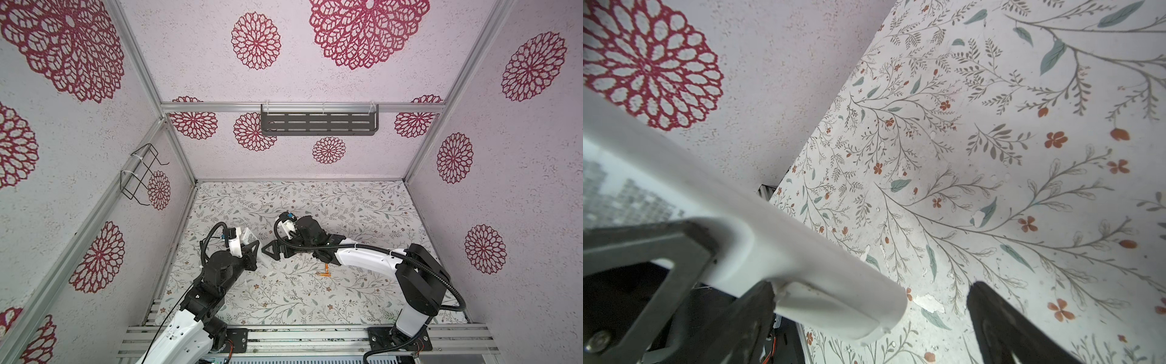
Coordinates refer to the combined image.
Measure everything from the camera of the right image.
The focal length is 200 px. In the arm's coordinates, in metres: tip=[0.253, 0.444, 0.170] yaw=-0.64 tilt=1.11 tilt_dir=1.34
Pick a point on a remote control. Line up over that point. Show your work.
Remote control: pixel (803, 262)
Where the gripper would land: (965, 292)
Offset right in the image ≈ -0.020 m
Offset up in the image ≈ 0.012 m
Image right, in the arm's axes = (cos(yaw), sin(yaw)) = (cos(-0.64), sin(-0.64)) = (0.802, -0.597)
Image up, in the arm's axes = (-sin(yaw), cos(yaw)) = (0.597, 0.802)
Move = offset right · image right + offset up · image up = -0.020 · (0.802, -0.597) + 0.012 · (0.597, 0.802) = (-0.009, 0.022) m
Goal = tip + move = (0.253, 0.444) + (-0.009, 0.022) = (0.244, 0.466) m
Distance to move = √((-0.009)² + 0.022²) = 0.024 m
Lined up already (within 0.02 m)? 0.024 ≥ 0.02, so no
